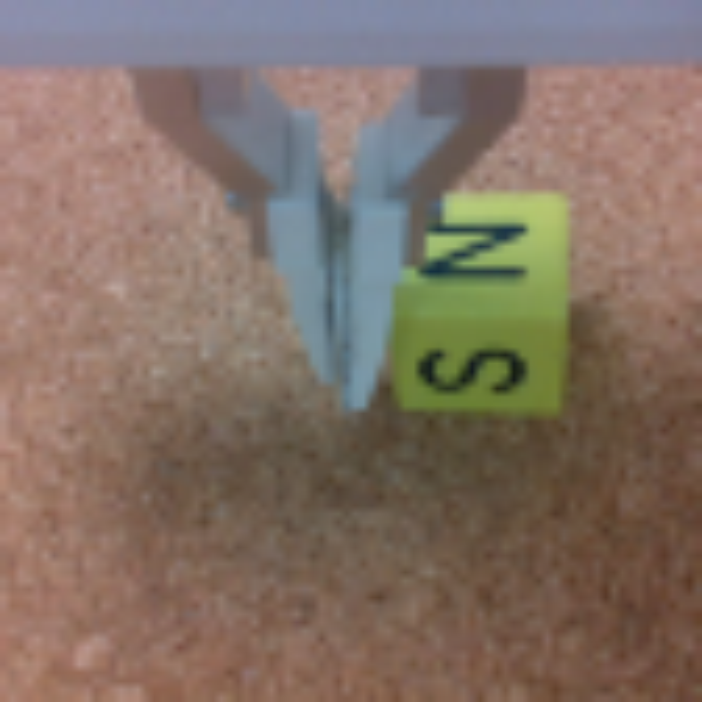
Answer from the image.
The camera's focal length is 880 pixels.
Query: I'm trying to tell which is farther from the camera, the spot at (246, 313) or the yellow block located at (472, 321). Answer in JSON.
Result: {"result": "spot at (246, 313)"}
